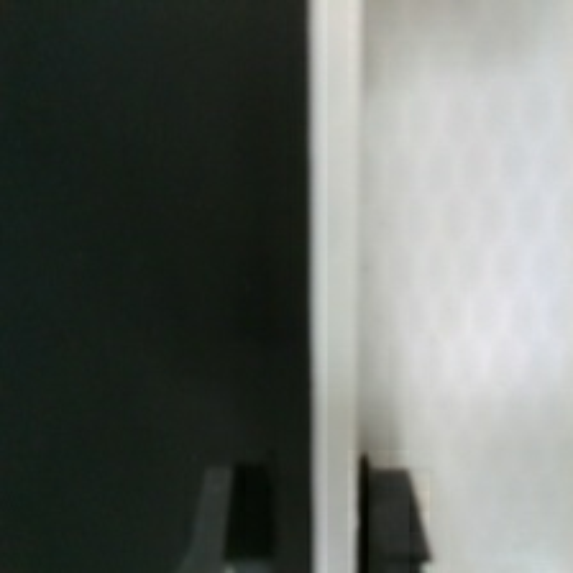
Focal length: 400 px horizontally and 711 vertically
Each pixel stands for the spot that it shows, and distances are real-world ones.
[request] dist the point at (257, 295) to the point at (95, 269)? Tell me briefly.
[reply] 4.0 centimeters
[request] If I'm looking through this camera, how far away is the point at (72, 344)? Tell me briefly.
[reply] I'd estimate 10.2 centimeters.
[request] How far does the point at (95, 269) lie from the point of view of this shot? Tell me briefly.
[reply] Somewhere near 9.8 centimeters.
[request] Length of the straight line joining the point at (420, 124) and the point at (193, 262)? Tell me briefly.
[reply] The distance is about 5.3 centimeters.
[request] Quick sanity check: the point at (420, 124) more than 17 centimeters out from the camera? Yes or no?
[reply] no
